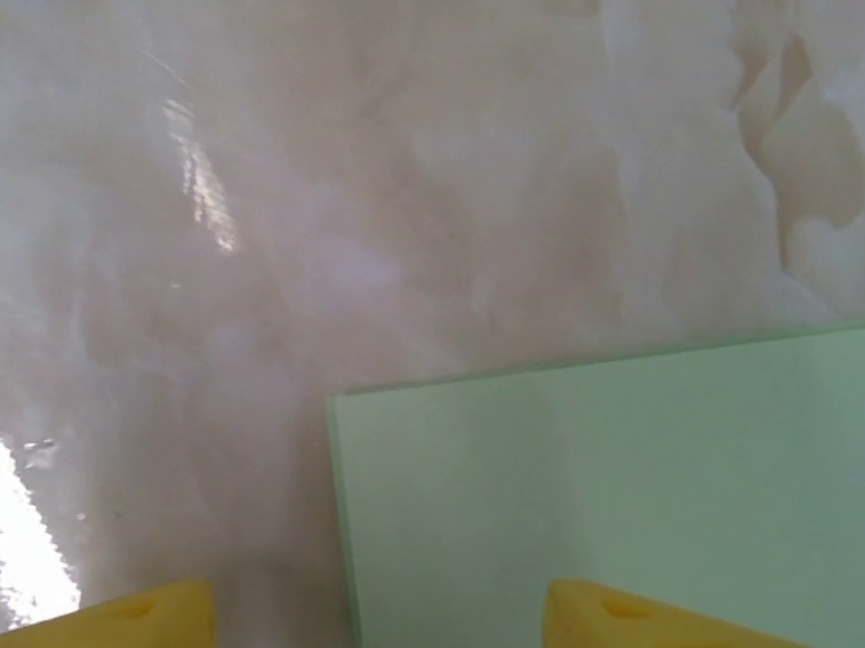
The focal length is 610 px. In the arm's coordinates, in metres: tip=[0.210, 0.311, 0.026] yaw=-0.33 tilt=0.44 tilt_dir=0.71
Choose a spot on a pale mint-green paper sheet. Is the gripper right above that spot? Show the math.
Pale mint-green paper sheet: pixel (695, 479)
Going straight down, the gripper lands at: (356, 564)
Gap right in the image ≈ 0.072 m
Gap up in the image ≈ 0.012 m
Image right, in the arm's axes = (cos(yaw), sin(yaw)) = (cos(-0.33), sin(-0.33)) = (0.946, -0.324)
Image up, in the arm's axes = (-sin(yaw), cos(yaw)) = (0.324, 0.946)
Move = gap right × image right + gap up × image up = 0.072 × (0.946, -0.324) + 0.012 × (0.324, 0.946) = (0.072, -0.012) m
New position = tip + move = (0.210, 0.311) + (0.072, -0.012) = (0.282, 0.299) m
Distance to move = √(0.072² + (-0.012)²) = 0.073 m
Lined up (within 0.02 m)? 0.073 ≥ 0.02, so no
